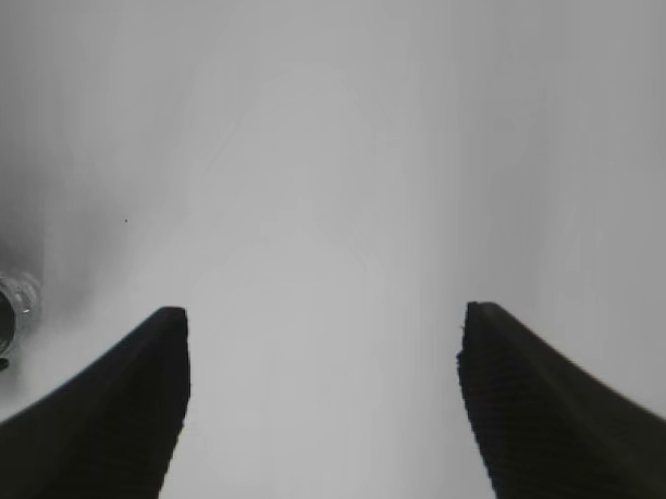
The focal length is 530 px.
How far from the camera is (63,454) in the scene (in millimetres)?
69

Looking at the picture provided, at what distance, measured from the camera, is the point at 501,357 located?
3.86 inches

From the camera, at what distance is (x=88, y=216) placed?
15.20 inches

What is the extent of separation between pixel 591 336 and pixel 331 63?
249 mm

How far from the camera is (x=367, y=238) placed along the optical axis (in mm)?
364

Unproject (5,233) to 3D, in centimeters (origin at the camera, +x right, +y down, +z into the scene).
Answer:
(-24.0, -1.2, 39.5)

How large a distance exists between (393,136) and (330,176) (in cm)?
5.0

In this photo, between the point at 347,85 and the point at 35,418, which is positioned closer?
the point at 35,418

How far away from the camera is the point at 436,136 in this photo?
35.3 centimetres

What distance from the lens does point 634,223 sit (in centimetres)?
34.4

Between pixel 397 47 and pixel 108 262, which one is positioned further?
pixel 108 262

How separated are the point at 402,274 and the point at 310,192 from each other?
0.275ft

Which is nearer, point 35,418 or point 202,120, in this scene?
point 35,418

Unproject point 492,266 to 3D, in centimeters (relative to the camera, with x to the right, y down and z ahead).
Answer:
(10.6, 1.1, 35.6)

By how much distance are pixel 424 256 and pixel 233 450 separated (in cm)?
19.5

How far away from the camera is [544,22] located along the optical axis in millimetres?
340

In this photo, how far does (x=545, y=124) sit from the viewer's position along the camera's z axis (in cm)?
34.5

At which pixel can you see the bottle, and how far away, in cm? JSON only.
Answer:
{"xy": [1, 312], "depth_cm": 36.0}
